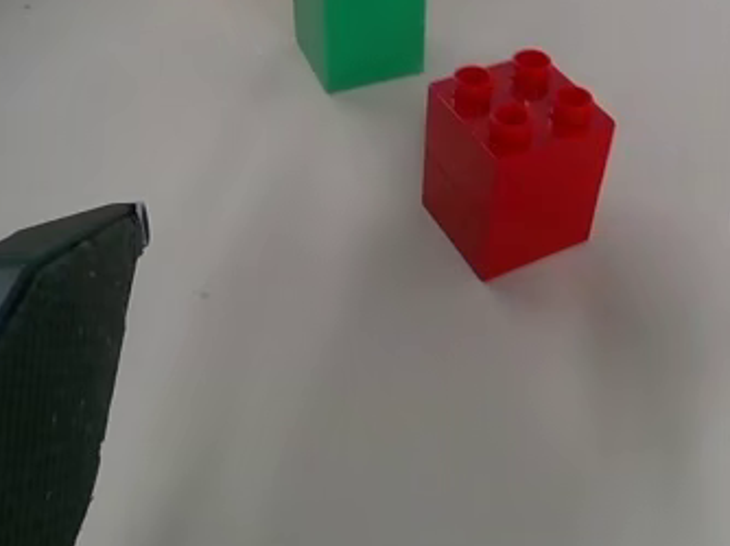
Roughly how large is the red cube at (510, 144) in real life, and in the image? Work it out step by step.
Physical span ≈ 4.8 cm
Edges: (478, 65), (554, 251)
Apparent span = sqrt((554 - 478)^2 + (251 - 65)^2) = 201 px
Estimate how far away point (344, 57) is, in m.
0.25
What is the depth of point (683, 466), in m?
0.17
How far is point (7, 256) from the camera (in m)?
0.08
